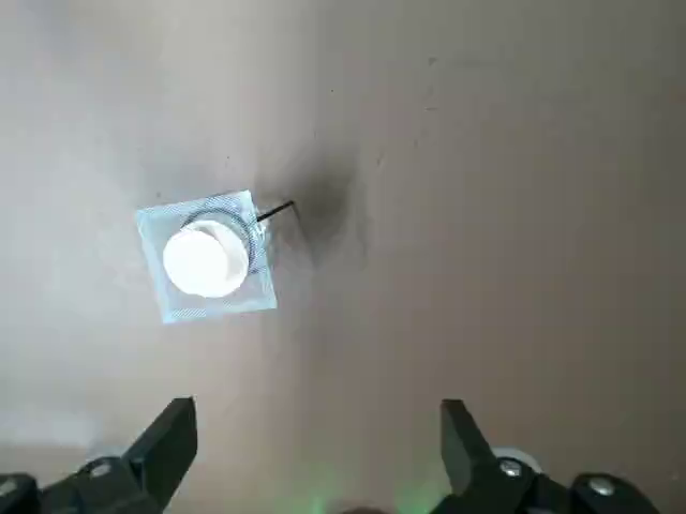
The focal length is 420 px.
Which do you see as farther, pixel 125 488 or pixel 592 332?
pixel 592 332

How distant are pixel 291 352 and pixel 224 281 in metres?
0.201

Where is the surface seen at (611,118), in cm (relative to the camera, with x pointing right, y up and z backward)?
(32.0, 16.9, -49.3)

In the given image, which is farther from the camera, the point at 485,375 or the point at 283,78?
the point at 485,375

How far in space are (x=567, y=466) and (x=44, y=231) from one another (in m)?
0.833

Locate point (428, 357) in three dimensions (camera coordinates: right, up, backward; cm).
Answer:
(11.8, -13.9, -58.7)

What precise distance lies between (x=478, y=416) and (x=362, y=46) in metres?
0.527

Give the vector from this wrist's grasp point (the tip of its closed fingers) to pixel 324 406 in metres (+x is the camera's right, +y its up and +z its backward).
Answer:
(-0.022, -0.166, -0.462)

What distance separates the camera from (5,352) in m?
0.627

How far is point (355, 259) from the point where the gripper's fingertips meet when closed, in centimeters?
40.5

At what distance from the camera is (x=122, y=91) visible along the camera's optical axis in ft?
1.704

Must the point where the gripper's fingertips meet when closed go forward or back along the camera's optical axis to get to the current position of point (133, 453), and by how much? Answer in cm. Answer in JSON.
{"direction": "back", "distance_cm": 4.8}

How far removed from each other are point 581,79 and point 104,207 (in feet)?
2.050

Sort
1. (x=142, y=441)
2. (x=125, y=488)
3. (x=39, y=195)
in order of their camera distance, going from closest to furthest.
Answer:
(x=125, y=488), (x=142, y=441), (x=39, y=195)

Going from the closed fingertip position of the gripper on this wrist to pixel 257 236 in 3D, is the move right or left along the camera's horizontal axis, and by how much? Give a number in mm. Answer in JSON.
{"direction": "left", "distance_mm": 81}

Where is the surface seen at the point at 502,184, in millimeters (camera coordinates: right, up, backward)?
(198, 93, -520)

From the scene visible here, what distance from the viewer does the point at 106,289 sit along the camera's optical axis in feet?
1.936

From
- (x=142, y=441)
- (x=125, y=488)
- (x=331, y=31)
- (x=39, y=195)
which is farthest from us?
(x=39, y=195)

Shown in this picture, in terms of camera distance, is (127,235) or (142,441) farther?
(127,235)

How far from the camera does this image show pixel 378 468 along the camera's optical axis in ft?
2.101

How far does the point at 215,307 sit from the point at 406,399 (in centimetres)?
31.9

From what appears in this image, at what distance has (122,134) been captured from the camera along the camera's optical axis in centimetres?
53.3

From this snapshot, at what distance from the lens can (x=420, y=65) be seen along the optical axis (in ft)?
1.610

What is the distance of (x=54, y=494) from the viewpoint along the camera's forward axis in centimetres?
9.6

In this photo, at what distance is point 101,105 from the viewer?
0.525 metres

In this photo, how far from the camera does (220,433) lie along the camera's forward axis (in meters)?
0.641

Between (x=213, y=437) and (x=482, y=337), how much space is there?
0.436 meters
